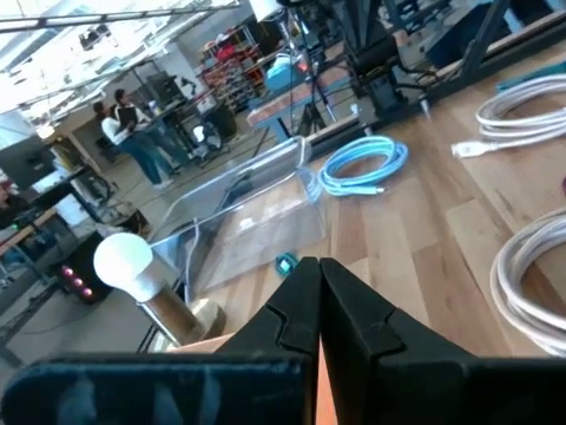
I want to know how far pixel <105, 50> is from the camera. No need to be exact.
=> 16 feet
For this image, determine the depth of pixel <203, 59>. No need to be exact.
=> 16 feet
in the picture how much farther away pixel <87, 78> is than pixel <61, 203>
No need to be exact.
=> 4 feet
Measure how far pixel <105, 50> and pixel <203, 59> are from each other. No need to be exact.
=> 4 feet
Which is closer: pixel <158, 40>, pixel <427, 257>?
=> pixel <427, 257>
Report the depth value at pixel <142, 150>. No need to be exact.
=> 16 feet
